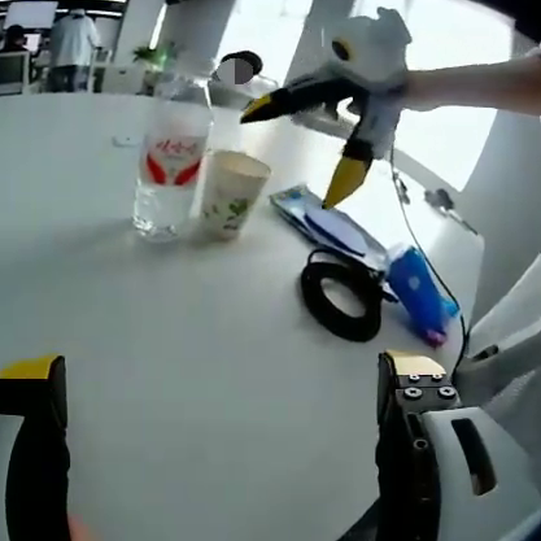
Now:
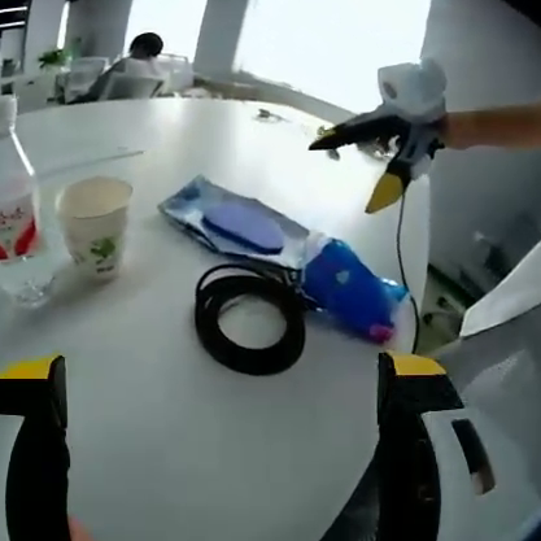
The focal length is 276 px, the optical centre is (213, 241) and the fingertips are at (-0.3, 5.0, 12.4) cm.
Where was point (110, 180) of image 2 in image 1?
[249, 158]
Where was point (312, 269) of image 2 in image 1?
[393, 269]
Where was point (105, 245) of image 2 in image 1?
[242, 205]
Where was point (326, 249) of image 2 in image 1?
[405, 255]
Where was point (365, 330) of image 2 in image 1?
[424, 332]
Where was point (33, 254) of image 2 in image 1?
[185, 190]
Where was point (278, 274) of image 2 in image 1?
[364, 270]
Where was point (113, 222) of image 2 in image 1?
[255, 188]
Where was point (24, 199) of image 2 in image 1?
[202, 139]
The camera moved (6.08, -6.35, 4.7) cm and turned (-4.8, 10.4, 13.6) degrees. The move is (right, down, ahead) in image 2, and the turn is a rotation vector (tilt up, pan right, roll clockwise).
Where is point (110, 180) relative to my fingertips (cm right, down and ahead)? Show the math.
In image 1: (249, 158)
Lens distortion: too large to triangulate
Depth ≈ 25.1 cm
Right of the camera ≈ -10.0 cm
Down from the camera ≈ -5.9 cm
From the fingertips = (right, down, depth) − fingertips = (-10.0, -5.9, 25.1) − (-0.3, 5.0, 12.4) = (-9.7, -10.9, 12.7) cm
Between the fingers? no
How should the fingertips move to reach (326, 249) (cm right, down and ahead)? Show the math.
In image 1: (405, 255)
Lens distortion: too large to triangulate
Depth ≈ 24.9 cm
Right of the camera ≈ 10.8 cm
Down from the camera ≈ 0.7 cm
From the fingertips = (right, down, depth) − fingertips = (10.8, 0.7, 24.9) − (-0.3, 5.0, 12.4) = (11.1, -4.3, 12.5) cm
Between the fingers? no
